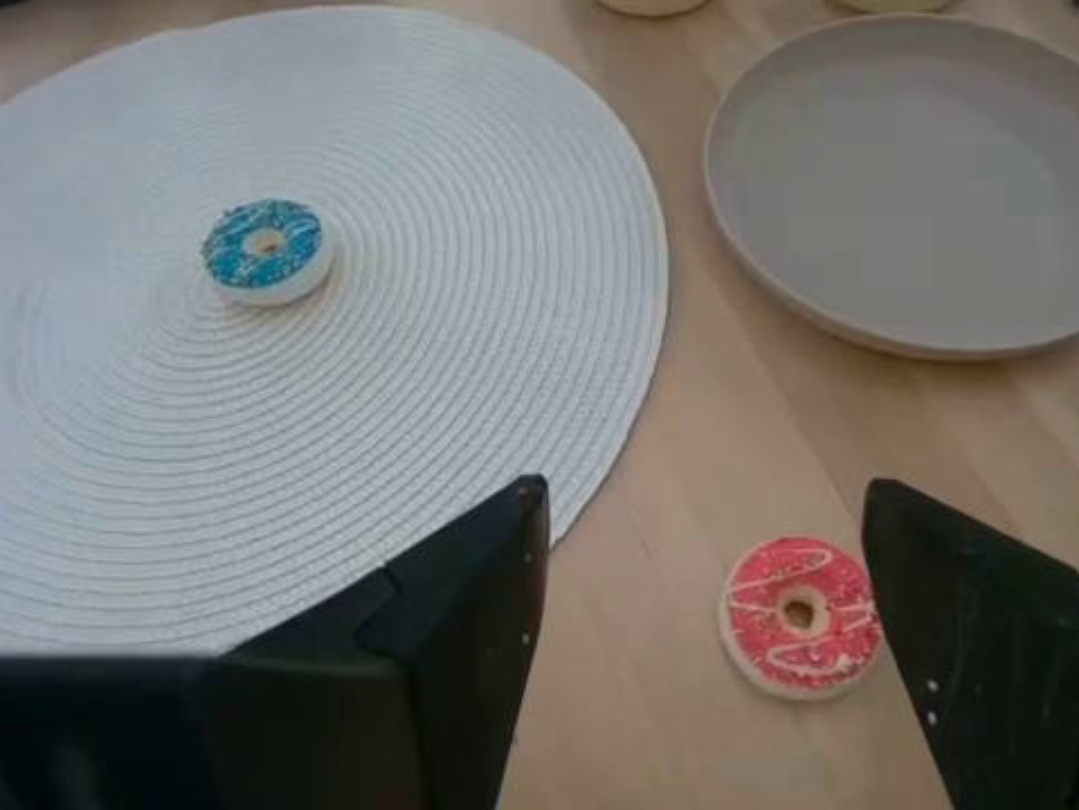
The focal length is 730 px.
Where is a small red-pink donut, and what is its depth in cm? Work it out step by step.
Pixel: (803, 662)
Edges: (801, 538), (801, 698)
Apparent size = 698 - 538 = 160 px
Real size ≈ 4.7 cm
Distance = focal length × real size / apparent size = 730 × 4.7 / 160 = 21.4 cm
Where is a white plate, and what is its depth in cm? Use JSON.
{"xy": [943, 190], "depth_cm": 31.1}
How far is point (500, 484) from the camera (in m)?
0.258
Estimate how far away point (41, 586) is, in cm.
24.7
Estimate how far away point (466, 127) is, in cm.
34.5
